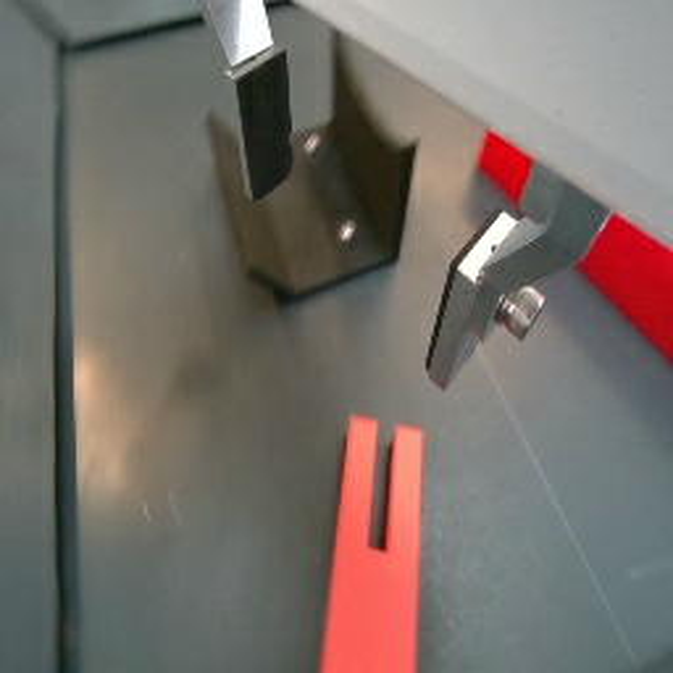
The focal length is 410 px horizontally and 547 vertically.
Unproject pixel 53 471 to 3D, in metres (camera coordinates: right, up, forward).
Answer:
(-0.146, -0.054, 0.216)

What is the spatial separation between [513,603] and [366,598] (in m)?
0.075

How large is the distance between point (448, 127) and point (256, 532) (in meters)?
0.289

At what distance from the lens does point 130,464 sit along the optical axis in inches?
9.02

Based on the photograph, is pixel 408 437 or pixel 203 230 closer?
pixel 408 437

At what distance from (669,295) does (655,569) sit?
118mm

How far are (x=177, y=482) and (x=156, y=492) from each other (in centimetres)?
1.2

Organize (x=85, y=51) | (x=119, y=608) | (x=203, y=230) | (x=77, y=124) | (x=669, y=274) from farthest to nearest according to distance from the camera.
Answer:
(x=85, y=51) → (x=77, y=124) → (x=203, y=230) → (x=669, y=274) → (x=119, y=608)

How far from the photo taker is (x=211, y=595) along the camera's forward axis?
0.201 metres

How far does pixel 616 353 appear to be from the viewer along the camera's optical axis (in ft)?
0.848

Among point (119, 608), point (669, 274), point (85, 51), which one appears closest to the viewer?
point (119, 608)

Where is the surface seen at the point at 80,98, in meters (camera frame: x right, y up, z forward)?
(-0.225, 0.162, 0.368)

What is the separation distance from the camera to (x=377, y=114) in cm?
26.5

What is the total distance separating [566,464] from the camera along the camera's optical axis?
22.9 centimetres

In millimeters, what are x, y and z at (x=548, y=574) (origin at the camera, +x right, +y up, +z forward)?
(111, -90, 205)

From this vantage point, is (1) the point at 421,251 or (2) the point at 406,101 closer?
(1) the point at 421,251

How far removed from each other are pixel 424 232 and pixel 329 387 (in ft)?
0.389

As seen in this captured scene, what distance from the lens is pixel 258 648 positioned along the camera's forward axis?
0.192m

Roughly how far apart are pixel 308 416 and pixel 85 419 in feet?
0.432

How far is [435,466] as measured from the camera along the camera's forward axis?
228mm

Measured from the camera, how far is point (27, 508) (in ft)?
0.656

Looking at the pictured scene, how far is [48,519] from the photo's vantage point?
0.670 feet

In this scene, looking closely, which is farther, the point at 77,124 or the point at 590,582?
the point at 77,124
